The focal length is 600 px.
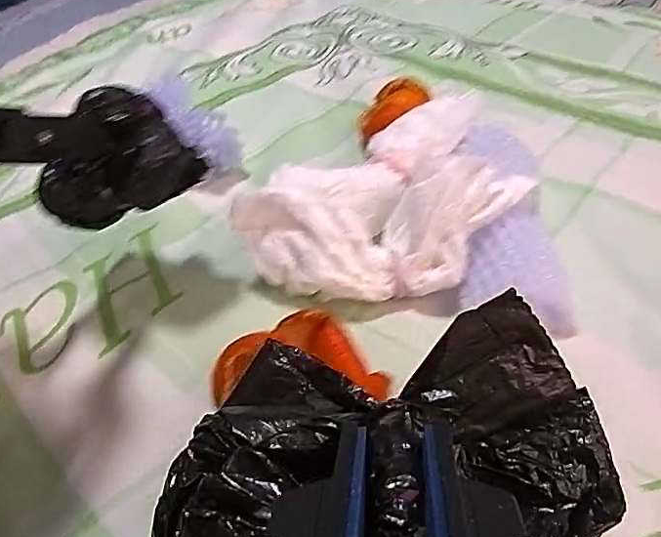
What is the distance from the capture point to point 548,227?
12.75 inches

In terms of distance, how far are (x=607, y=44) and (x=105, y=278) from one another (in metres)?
0.502

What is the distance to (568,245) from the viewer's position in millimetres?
308

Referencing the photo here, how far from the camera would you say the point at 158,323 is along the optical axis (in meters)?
0.285

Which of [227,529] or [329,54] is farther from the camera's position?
[329,54]

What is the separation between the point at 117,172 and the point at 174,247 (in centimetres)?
9.2

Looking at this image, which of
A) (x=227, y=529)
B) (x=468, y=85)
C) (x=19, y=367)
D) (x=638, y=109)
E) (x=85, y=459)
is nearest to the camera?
(x=227, y=529)

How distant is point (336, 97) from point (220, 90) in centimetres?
10.9

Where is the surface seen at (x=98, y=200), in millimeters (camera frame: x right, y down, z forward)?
(-103, -30, 250)

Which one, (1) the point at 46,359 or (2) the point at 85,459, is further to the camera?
(1) the point at 46,359

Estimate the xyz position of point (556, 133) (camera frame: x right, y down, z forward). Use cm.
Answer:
(16.1, -9.9, 40.5)

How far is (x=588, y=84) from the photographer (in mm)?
458

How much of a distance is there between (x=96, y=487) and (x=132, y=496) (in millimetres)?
17

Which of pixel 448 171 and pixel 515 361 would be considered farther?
pixel 448 171

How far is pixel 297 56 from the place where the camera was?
56.2cm

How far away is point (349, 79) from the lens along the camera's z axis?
0.500m

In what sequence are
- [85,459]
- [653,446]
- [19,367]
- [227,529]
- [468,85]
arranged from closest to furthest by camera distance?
[227,529]
[653,446]
[85,459]
[19,367]
[468,85]

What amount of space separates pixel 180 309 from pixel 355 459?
8.02 inches

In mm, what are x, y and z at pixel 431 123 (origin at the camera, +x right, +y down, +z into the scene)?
(57, -84, 334)

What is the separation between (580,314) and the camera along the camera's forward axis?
0.868ft

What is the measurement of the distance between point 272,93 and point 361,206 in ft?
0.773

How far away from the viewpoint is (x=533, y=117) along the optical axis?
1.394ft

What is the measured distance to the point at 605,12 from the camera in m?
0.601
